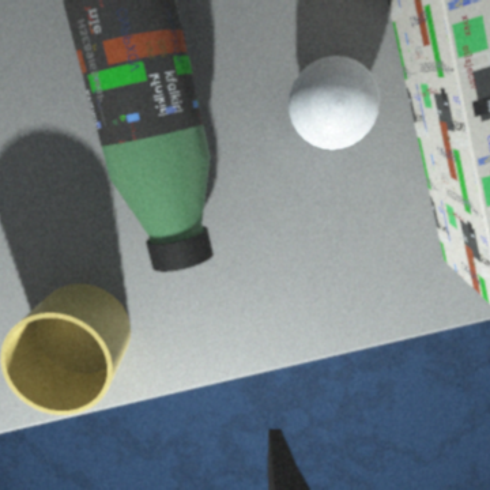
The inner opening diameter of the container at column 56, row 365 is 5 centimetres.
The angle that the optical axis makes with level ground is 74°.
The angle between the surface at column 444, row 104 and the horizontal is 90°.
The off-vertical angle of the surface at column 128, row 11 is 73°.
